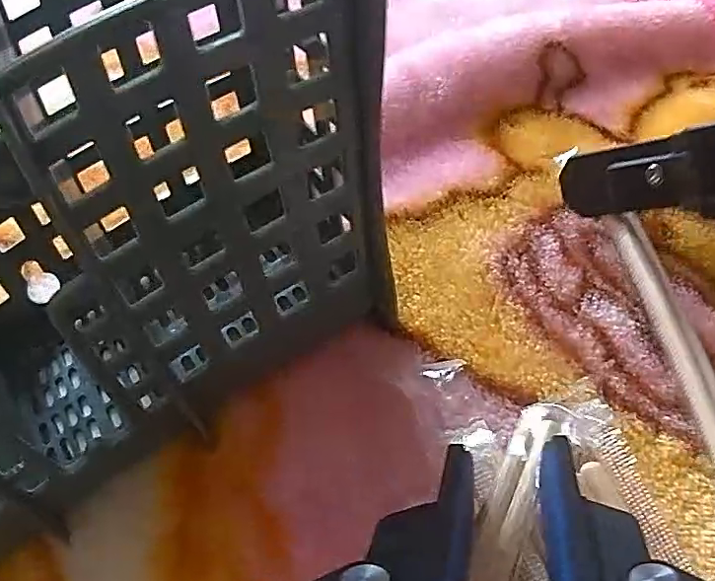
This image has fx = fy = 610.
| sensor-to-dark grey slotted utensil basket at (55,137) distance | 7.1 cm |
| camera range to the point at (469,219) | 17.1 cm |
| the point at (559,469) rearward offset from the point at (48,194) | 2.7 cm |
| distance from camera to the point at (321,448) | 13.3 cm |
